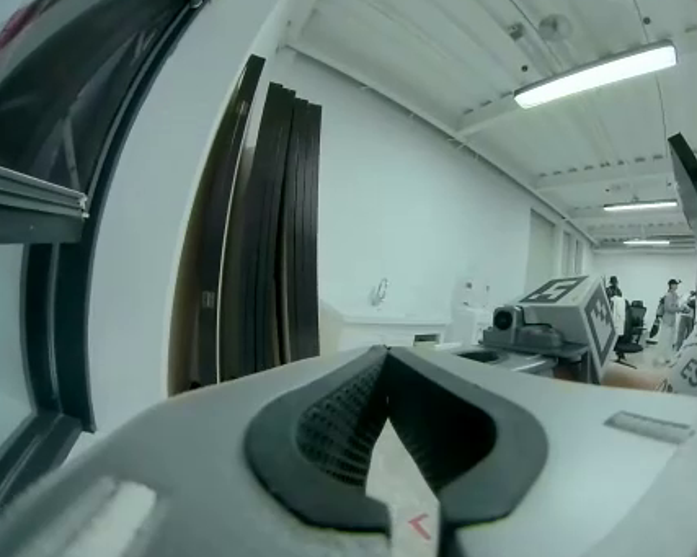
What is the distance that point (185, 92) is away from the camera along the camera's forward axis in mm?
567

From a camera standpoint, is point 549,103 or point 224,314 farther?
point 549,103

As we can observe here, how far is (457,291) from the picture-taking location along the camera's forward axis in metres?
2.60

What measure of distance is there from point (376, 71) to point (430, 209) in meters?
1.44

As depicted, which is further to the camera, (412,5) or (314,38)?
(314,38)

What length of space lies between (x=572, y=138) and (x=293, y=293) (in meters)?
3.19

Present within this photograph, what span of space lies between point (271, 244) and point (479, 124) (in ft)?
7.60

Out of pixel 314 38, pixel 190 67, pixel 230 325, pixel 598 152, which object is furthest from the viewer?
pixel 598 152

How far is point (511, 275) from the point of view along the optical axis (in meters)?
3.09

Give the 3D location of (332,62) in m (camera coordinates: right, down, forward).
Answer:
(-0.187, -1.742, 1.551)

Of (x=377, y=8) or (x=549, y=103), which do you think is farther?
(x=549, y=103)

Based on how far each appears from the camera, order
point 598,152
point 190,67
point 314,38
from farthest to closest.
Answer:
point 598,152 → point 314,38 → point 190,67

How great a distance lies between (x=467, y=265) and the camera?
262.9 cm

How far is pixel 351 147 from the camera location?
1887 mm

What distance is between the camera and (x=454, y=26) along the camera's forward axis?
3.464ft

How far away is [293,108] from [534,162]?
3363 mm

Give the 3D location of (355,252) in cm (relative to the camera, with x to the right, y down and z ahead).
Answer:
(5.2, -21.4, 203.0)

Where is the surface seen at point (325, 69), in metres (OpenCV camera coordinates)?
(-0.253, -1.786, 1.669)

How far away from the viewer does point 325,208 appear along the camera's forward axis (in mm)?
1883

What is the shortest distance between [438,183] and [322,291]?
63.47 inches

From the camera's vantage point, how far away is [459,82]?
160.3cm

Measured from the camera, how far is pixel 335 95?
68.95 inches

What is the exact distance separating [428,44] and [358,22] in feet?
1.90
